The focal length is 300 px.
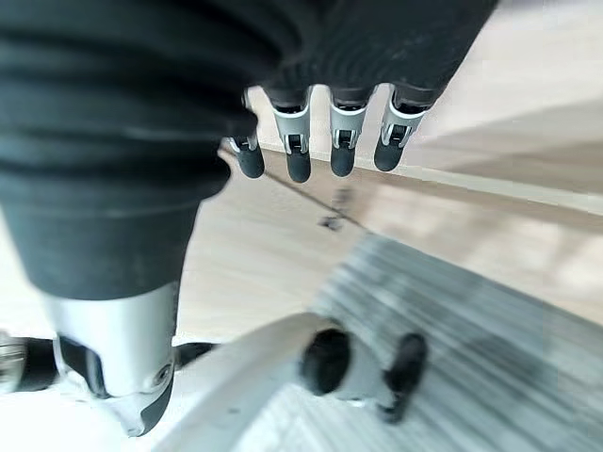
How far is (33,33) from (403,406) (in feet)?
2.357

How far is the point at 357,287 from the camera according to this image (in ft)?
2.512

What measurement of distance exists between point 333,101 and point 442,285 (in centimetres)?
59.2

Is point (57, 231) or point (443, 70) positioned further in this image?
point (443, 70)

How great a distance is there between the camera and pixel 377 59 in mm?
71

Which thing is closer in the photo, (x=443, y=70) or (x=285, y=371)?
(x=443, y=70)

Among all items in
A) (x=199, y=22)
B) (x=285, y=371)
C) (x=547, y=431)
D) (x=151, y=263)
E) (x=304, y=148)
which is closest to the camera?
(x=199, y=22)

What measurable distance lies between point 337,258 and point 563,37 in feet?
2.090

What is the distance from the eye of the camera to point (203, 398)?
252 mm

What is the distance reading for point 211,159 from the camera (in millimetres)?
61

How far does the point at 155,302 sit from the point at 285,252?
59.0 centimetres

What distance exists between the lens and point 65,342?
0.085m

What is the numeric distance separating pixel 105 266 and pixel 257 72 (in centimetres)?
5.2

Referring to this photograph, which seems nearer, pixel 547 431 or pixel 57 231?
pixel 57 231

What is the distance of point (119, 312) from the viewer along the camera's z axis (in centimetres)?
8.0

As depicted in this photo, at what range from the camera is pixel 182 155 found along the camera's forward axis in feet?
0.182

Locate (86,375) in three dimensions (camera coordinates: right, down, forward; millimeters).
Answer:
(-66, 45, 98)

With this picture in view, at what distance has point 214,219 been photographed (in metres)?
0.537

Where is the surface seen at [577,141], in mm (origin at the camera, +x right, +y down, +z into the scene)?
(145, -48, 146)

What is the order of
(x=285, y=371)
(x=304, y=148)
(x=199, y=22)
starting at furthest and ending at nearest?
(x=285, y=371)
(x=304, y=148)
(x=199, y=22)

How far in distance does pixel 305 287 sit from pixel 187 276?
324 mm

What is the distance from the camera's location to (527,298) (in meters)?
0.511

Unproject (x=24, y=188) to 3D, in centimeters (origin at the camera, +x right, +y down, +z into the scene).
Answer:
(-4.3, -0.8, 4.9)
